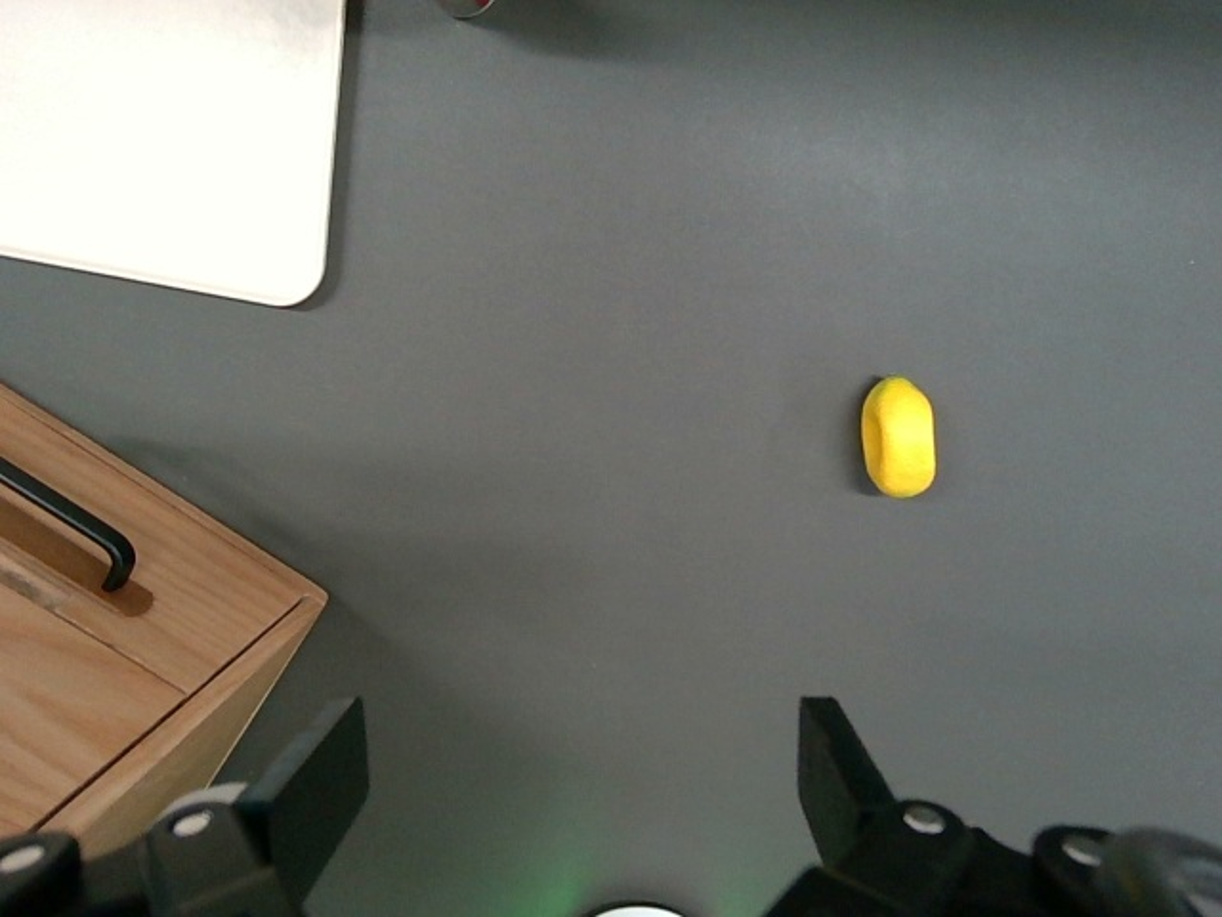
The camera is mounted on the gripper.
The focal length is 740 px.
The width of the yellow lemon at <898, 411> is 4.7 centimetres.
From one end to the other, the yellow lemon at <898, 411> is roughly 8.2 centimetres.
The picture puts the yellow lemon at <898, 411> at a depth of 49.0 centimetres.
